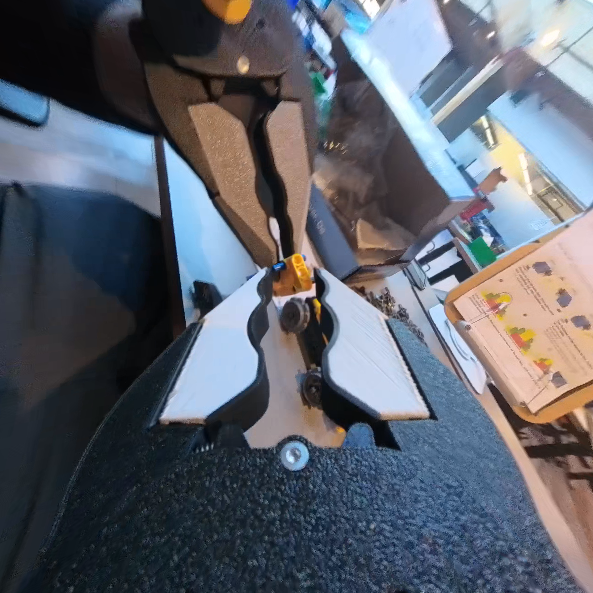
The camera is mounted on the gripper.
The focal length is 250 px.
[request] camera to the surface at (30, 81) distance pls
Answer in a sentence.
[reply] Judging by eye, the surface at (30, 81) is 174 mm from the camera.
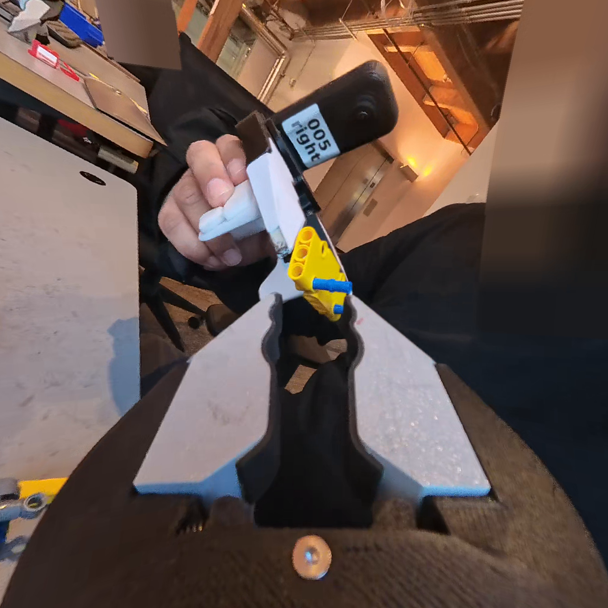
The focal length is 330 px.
[request] camera to the surface at (265, 152) distance pls
Answer in a sentence.
[reply] Judging by eye, the surface at (265, 152) is 172 mm from the camera.
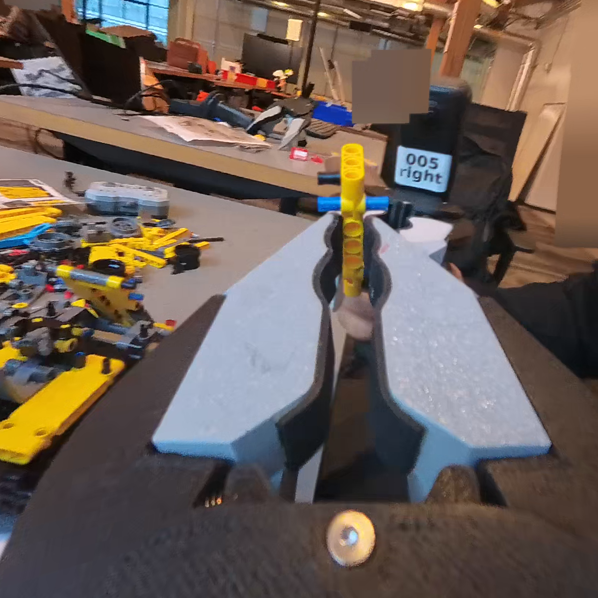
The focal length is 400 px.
[request] camera to the surface at (149, 262) distance pls
Answer in a sentence.
[reply] Judging by eye, the surface at (149, 262) is 482 mm from the camera.
